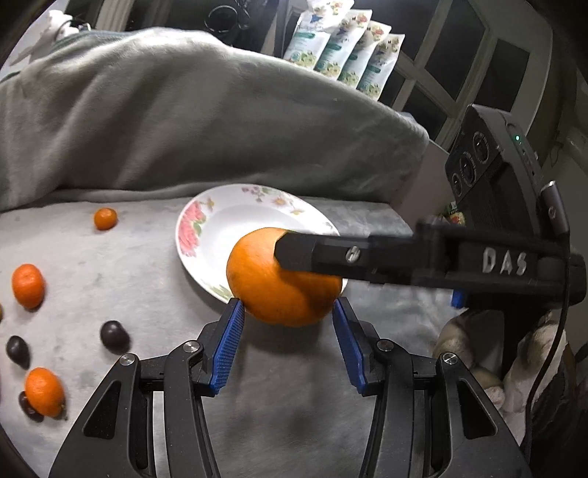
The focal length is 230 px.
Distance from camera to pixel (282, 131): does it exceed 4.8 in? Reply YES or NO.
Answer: YES
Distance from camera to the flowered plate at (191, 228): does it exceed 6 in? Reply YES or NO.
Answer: YES
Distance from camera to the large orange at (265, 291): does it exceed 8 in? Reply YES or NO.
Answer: NO
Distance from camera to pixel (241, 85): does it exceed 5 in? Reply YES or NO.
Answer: YES
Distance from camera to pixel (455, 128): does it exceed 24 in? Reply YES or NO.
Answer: YES
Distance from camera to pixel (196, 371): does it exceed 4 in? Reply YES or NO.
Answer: NO
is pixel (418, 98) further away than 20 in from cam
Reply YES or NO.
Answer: YES
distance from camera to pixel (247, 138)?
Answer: 10.1 in
